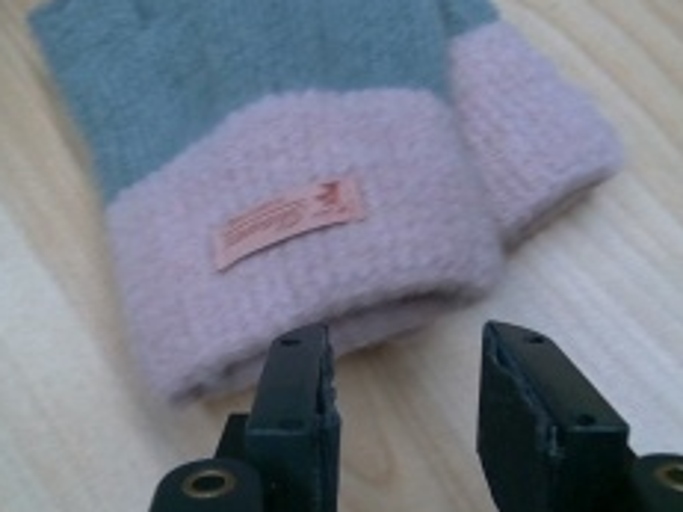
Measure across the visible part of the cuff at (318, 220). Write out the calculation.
True size: about 8.3 cm
Endpoints: (118, 286), (470, 171)
Size in the image = sqrt((470 - 118)^2 + (286 - 171)^2) = 370 px
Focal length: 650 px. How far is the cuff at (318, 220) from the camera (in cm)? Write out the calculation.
Distance from the camera = focal length * true size / size in the image = 650 * 8.3 / 370 = 14.6 cm
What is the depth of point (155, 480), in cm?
14.8
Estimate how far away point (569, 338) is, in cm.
15.7
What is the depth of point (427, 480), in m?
0.148
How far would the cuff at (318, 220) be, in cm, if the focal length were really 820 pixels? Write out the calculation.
Distance from the camera = focal length * true size / size in the image = 820 * 8.3 / 370 = 18.4 cm
